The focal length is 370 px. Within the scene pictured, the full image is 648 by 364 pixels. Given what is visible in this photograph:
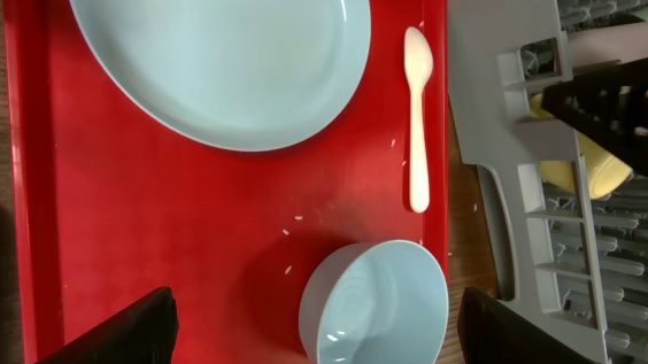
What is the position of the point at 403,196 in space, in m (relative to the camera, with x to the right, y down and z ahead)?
(0.068, 0.013, 0.321)

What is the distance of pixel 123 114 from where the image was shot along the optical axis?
20.5 centimetres

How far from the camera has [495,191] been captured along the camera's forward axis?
349mm

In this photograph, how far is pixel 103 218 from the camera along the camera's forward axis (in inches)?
7.97

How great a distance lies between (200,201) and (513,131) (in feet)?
0.855

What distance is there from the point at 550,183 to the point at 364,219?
6.33 inches

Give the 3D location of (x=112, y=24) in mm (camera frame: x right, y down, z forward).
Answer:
(-114, -84, 195)

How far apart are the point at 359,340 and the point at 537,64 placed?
0.263 meters

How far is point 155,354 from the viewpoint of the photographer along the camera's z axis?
0.276 ft

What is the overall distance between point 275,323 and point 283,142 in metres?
0.126

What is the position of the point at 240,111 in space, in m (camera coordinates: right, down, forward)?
(-0.053, -0.045, 0.237)

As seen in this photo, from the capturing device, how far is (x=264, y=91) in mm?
246

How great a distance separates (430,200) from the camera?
1.092 ft

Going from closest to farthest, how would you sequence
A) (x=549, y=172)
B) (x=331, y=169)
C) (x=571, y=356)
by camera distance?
(x=571, y=356) < (x=331, y=169) < (x=549, y=172)

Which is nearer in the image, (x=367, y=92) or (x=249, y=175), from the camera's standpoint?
(x=249, y=175)

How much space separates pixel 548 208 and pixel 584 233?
0.113 ft

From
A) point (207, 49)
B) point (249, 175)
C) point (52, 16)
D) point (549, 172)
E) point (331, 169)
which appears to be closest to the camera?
point (52, 16)

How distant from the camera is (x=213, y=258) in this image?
235mm

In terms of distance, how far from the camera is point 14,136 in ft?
0.562

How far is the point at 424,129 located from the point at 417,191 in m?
0.055

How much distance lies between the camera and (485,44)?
1.042 ft

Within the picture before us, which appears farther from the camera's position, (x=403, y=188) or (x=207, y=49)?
(x=403, y=188)

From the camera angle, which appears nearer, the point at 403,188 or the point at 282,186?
the point at 282,186
